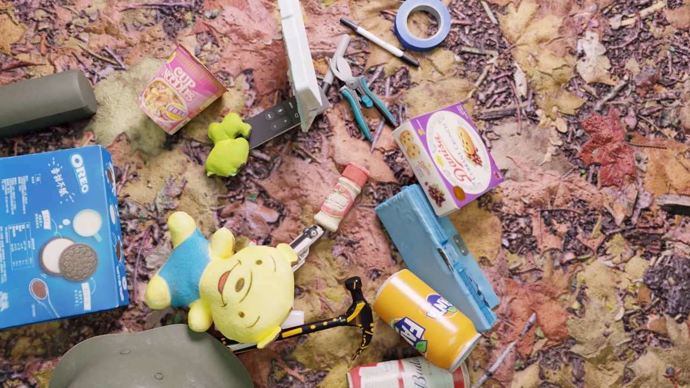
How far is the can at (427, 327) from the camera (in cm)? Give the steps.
Edges: (382, 284), (468, 355)
Physical size across the line of sight ≈ 15.7 cm
Size in pixels = √((468 − 382)² + (355 − 284)²) = 112 px
Focal length ≈ 490 px
Distance = focal length × physical size ÷ size in pixels = 490 × 15.7 ÷ 112 = 68.7 cm
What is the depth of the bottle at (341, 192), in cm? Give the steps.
Edges: (362, 165), (322, 227)
Physical size across the line of sight ≈ 11.2 cm
Size in pixels = √((362 − 322)² + (227 − 165)²) = 74 px
Distance = focal length × physical size ÷ size in pixels = 490 × 11.2 ÷ 74 = 74.2 cm
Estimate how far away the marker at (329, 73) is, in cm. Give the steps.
Edges: (345, 34), (320, 109)
Physical size across the line of sight ≈ 12.7 cm
Size in pixels = √((345 − 320)² + (109 − 34)²) = 79 px
Distance = focal length × physical size ÷ size in pixels = 490 × 12.7 ÷ 79 = 78.8 cm
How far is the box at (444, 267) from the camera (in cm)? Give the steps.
Edges: (395, 194), (487, 331)
Physical size across the line of sight ≈ 24.9 cm
Size in pixels = √((487 − 395)² + (331 − 194)²) = 165 px
Distance = focal length × physical size ÷ size in pixels = 490 × 24.9 ÷ 165 = 73.9 cm
